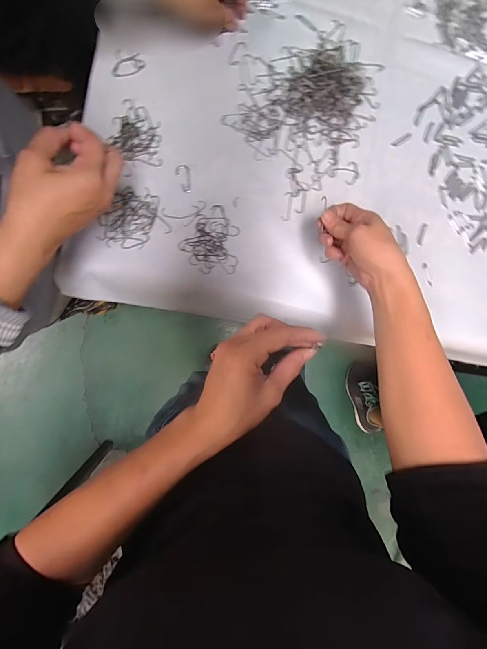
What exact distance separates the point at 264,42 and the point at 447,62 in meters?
0.270

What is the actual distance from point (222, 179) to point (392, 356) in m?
0.317

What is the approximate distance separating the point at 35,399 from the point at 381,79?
1344 mm

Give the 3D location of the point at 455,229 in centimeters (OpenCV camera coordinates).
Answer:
(31.2, -14.0, 48.0)

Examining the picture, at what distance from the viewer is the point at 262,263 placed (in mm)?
458

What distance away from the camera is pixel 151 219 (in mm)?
439

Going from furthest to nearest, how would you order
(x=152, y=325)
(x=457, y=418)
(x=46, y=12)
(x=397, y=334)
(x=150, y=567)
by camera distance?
(x=152, y=325) → (x=46, y=12) → (x=397, y=334) → (x=457, y=418) → (x=150, y=567)

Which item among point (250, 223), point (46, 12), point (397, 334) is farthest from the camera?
point (46, 12)

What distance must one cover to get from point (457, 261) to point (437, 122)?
20.5 cm

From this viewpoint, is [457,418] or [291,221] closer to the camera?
[457,418]

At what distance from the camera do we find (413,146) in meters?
0.475

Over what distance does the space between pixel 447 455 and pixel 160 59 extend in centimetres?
57.2

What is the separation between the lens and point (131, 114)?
0.435m

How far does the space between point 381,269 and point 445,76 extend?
0.370 m

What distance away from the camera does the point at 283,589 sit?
0.871 ft

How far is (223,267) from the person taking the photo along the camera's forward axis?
44.9 centimetres

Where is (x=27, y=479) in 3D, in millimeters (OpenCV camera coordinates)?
(-795, 569, 1199)

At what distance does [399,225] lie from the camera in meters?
0.472

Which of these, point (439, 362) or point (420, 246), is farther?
point (420, 246)

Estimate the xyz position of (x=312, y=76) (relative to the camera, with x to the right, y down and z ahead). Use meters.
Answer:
(0.093, -0.337, 0.444)

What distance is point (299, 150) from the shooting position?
18.04 inches

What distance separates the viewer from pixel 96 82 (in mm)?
430

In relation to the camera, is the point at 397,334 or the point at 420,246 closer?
the point at 397,334
